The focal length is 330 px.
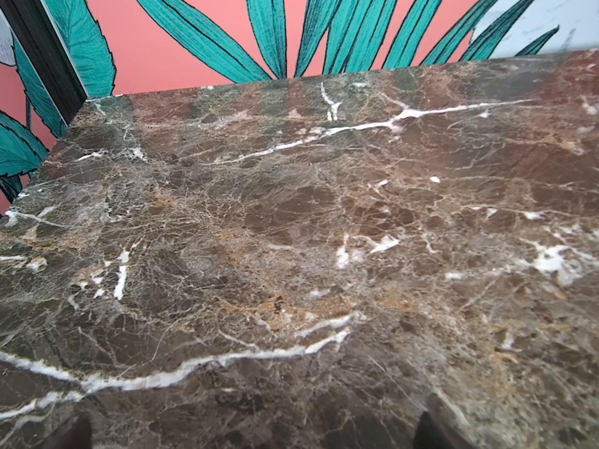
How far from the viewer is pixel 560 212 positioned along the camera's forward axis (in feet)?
0.786

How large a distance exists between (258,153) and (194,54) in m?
0.181

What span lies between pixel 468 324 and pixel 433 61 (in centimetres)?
32.7

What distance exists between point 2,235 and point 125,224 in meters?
0.104

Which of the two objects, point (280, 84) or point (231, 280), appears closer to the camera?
point (231, 280)

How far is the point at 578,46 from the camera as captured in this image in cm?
42.1

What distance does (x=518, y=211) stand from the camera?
24.1 centimetres

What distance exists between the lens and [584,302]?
197 mm

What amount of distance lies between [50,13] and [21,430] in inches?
15.73

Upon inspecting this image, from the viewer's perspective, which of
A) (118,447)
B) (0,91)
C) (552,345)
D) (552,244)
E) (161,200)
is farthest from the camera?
(0,91)

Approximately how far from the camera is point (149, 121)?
1.104 ft

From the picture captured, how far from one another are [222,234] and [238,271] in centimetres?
3.4

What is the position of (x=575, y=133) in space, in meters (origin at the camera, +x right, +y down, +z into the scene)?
(0.206, -0.063, 0.292)

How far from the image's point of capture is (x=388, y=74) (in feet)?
1.214

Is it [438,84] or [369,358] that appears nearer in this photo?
[369,358]

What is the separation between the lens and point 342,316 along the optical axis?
19.1cm

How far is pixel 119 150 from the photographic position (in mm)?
304

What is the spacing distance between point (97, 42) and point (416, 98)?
14.03 inches

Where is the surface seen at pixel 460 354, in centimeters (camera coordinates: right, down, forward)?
(7.9, 6.2, 17.8)

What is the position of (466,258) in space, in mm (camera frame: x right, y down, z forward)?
(98, 20, 217)

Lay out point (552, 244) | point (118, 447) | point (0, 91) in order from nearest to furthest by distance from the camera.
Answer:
point (118, 447) < point (552, 244) < point (0, 91)

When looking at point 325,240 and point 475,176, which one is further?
point 475,176

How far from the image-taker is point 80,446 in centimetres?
7.9
